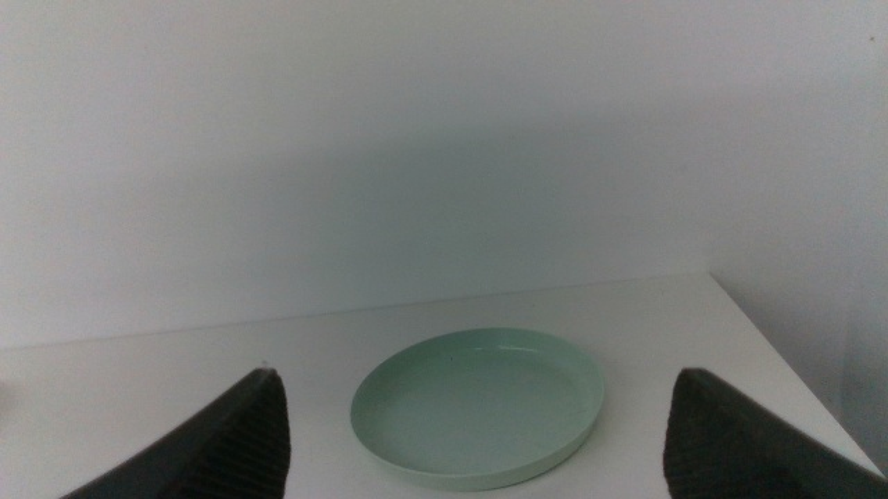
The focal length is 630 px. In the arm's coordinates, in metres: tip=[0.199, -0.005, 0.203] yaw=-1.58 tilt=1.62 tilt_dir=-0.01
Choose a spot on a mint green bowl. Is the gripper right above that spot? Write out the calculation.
Mint green bowl: pixel (477, 406)
Spot straight below the gripper: below the picture
Error right in the picture: about -0.011 m
Error up in the picture: about 0.313 m
Picture right, in the arm's axes = (cos(yaw), sin(yaw)) = (cos(-1.58), sin(-1.58)) = (-0.009, -1.000)
Picture up, in the arm's axes = (-sin(yaw), cos(yaw)) = (1.000, -0.009)
Move = error right * picture right + error up * picture up = -0.011 * (-0.009, -1.000) + 0.313 * (1.000, -0.009) = (0.313, 0.008) m
Goal = tip + move = (0.199, -0.005) + (0.313, 0.008) = (0.512, 0.003) m
Length of the move = sqrt(0.313^2 + 0.008^2) = 0.313 m
Lined up (within 0.02 m)? 0.313 >= 0.02, so no
